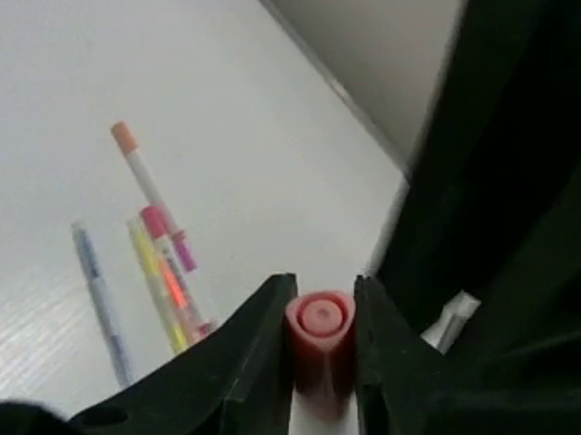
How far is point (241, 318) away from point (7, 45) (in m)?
0.564

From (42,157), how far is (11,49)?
0.108m

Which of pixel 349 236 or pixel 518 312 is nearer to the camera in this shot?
pixel 518 312

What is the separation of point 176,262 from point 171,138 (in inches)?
5.30

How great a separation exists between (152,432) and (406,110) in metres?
0.905

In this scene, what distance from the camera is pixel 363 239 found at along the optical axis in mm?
770

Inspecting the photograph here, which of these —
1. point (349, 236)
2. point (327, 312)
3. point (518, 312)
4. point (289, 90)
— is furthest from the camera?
point (289, 90)

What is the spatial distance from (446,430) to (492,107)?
153mm

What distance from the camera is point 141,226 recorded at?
59.8cm

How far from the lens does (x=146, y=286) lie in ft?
1.887

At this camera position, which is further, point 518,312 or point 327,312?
point 518,312

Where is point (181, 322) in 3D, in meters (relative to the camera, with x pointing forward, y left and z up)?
(0.575, 0.090, -0.088)

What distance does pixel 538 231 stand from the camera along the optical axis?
0.159 m

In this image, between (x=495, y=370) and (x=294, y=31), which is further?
(x=294, y=31)

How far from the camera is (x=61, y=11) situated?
0.656 m

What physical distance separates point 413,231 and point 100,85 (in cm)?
52.9

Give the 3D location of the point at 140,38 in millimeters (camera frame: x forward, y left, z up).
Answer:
(703, 153, 184)

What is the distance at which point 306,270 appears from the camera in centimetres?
69.5

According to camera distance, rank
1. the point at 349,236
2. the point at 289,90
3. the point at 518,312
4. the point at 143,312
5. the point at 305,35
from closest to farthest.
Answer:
the point at 518,312 < the point at 143,312 < the point at 349,236 < the point at 289,90 < the point at 305,35

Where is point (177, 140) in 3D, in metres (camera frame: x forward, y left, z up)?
(0.672, 0.109, 0.076)

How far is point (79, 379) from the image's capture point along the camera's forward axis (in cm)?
50.6

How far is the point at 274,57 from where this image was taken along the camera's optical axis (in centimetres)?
82.9

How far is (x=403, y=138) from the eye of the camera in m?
0.961
